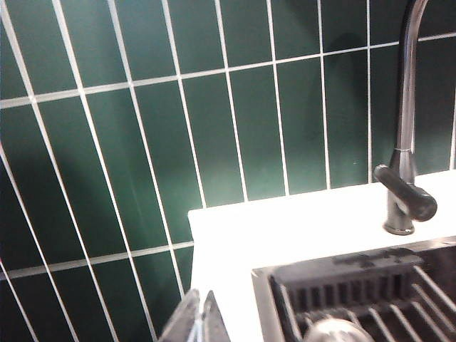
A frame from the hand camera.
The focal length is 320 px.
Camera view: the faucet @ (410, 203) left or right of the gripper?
right

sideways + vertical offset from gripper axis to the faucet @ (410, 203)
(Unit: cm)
25.4cm right; 18.1cm down

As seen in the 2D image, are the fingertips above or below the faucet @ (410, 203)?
below

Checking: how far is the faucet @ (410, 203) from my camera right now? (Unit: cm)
about 45.7cm

